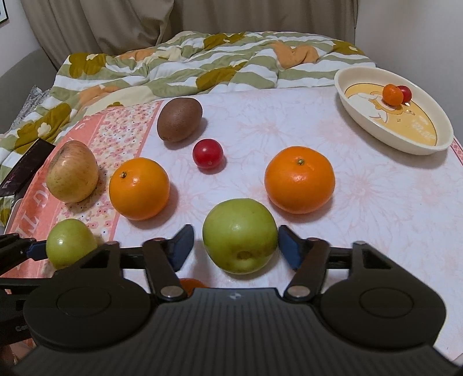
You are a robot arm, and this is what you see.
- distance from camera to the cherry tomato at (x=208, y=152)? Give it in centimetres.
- 20.8 cm
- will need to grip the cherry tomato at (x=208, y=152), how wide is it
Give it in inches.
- 1.2 in
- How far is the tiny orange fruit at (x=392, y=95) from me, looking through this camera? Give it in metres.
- 0.241 m
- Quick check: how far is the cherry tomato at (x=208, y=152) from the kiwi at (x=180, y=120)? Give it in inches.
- 2.4 in
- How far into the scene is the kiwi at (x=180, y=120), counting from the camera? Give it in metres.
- 0.233 m
